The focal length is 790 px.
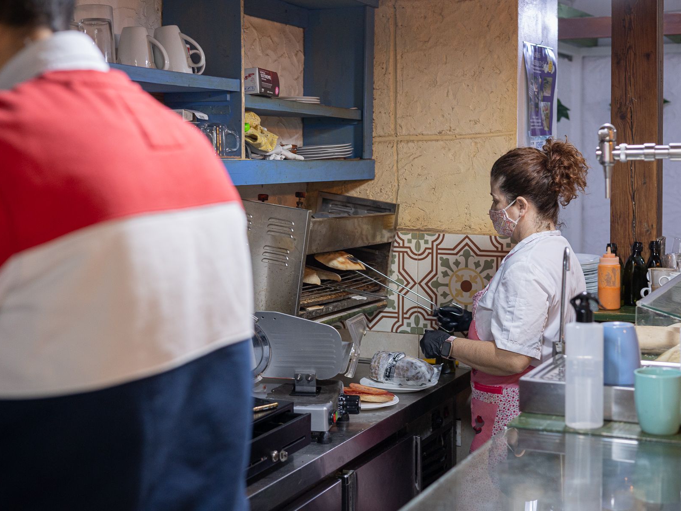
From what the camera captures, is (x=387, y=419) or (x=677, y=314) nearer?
(x=677, y=314)

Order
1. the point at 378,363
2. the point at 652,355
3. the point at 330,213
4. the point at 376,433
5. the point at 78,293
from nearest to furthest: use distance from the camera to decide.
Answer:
1. the point at 78,293
2. the point at 652,355
3. the point at 376,433
4. the point at 378,363
5. the point at 330,213

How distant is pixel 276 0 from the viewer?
12.3ft

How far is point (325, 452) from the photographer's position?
2.55 meters

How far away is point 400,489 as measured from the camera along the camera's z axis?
3.13 metres

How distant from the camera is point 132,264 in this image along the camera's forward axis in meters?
0.90

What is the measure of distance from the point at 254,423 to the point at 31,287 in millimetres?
1510

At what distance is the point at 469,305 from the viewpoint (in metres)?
3.86

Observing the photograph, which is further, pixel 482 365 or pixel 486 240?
pixel 486 240

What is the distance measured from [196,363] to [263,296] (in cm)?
228

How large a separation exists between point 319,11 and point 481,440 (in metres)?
2.26

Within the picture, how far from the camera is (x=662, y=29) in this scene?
4.27m

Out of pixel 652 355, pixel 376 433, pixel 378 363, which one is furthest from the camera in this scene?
pixel 378 363

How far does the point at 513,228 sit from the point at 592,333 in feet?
4.48

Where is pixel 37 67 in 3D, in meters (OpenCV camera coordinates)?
(-0.36, -0.22, 0.95)

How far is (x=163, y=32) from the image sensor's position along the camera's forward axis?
2.88m

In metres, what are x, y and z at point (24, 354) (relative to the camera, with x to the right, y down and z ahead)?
(-0.34, 0.11, 0.86)

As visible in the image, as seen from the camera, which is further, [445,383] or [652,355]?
[445,383]

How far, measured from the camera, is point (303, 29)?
13.3 ft

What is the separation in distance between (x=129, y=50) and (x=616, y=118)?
8.90 feet

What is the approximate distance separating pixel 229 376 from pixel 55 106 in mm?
413

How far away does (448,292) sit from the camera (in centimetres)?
390

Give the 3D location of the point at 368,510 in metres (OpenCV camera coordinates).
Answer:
(0.10, 0.92, 2.87)
